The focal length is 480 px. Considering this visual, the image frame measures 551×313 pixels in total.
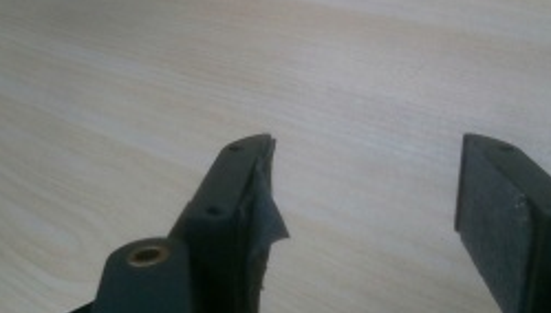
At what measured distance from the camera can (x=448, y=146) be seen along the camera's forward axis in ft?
0.52

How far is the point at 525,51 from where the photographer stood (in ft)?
0.51

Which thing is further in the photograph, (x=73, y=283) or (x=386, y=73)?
(x=73, y=283)

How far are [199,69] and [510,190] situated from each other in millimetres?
155

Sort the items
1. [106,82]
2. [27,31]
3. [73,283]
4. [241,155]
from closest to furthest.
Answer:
[241,155], [73,283], [106,82], [27,31]

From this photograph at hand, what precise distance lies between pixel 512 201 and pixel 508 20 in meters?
0.11

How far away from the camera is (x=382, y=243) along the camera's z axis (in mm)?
158

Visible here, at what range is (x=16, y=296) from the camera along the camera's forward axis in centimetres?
21.3

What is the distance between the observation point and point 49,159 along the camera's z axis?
22.6cm

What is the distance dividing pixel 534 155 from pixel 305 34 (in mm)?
97

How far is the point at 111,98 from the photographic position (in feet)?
0.73

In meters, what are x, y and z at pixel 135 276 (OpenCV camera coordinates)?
(-0.018, 0.016, 0.066)

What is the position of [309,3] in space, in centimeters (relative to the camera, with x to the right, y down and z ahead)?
(1.4, -6.3, 19.4)

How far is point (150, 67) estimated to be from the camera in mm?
218

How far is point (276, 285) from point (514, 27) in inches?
4.83

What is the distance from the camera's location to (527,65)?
0.15 m

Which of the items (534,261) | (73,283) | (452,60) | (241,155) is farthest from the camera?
(73,283)

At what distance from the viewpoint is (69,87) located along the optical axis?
0.23m

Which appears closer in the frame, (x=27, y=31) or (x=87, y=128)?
(x=87, y=128)

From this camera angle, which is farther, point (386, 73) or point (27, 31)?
point (27, 31)

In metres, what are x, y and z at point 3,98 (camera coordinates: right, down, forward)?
(-0.134, -0.029, 0.250)

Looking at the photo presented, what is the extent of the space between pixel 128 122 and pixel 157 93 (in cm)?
1.8

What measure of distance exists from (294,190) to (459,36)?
8.2cm
